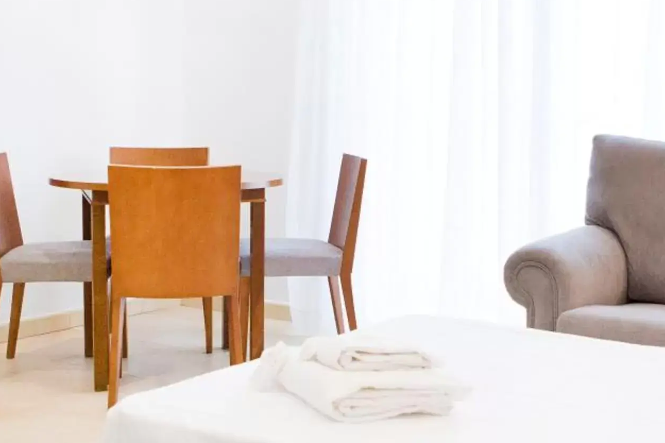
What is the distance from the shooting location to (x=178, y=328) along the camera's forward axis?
5.38 meters

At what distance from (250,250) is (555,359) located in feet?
6.87

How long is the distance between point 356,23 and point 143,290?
1789mm

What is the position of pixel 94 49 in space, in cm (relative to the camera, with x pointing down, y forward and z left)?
(-82, 536, 112)

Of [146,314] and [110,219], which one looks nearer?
[110,219]

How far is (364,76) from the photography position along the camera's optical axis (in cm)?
510

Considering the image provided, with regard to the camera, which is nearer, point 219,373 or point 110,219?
point 219,373

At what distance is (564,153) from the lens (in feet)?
14.9

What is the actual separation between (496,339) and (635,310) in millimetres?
926

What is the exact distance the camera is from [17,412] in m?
3.98

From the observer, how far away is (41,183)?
515 centimetres

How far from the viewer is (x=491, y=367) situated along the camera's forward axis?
2.30 metres

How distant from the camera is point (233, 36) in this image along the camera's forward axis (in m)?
5.63

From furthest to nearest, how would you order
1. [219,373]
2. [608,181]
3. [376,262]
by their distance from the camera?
[376,262]
[608,181]
[219,373]

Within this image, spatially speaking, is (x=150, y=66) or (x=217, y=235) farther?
(x=150, y=66)

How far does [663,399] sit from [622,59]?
8.55ft

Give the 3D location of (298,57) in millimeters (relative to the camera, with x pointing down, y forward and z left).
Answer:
(-781, 5284, 156)

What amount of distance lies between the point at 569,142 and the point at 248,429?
9.65 ft

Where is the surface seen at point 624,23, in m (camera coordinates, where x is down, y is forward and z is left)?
(-0.80, 4.35, -1.18)

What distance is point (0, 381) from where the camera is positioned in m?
4.40

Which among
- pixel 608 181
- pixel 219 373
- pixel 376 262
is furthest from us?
pixel 376 262

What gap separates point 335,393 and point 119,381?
2.60 meters

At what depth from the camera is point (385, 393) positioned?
1.94 m
